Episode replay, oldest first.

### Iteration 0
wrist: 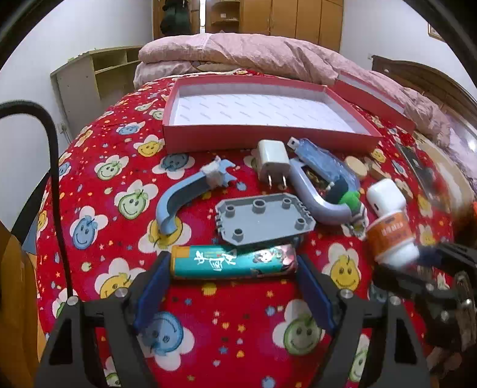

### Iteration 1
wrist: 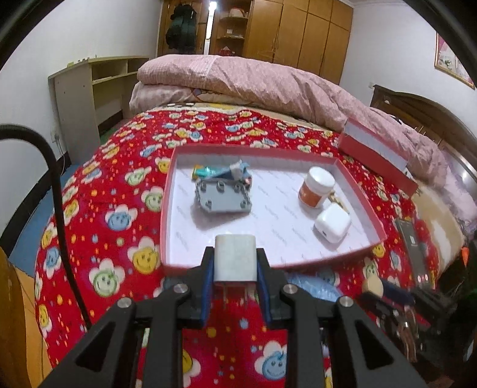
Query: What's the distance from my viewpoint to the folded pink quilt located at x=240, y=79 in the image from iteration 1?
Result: 648 mm.
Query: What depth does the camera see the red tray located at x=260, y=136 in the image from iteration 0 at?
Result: 174 mm.
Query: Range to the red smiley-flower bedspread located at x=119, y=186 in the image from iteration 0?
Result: 149 mm.
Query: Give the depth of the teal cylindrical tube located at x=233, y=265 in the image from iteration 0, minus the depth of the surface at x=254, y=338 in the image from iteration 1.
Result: -23 mm.
